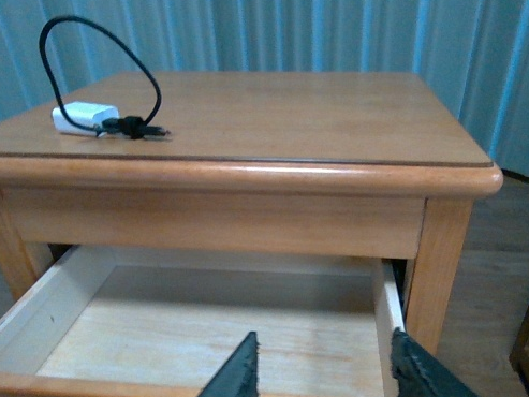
Q: the depth at the charger @ (84, 119), in millimeters? Return JSON.
A: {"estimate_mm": 393}
Q: Is the charger @ (84, 119) left or right of the gripper, and by how much, in millimeters? Return JSON. Positive means right.
A: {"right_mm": -194}
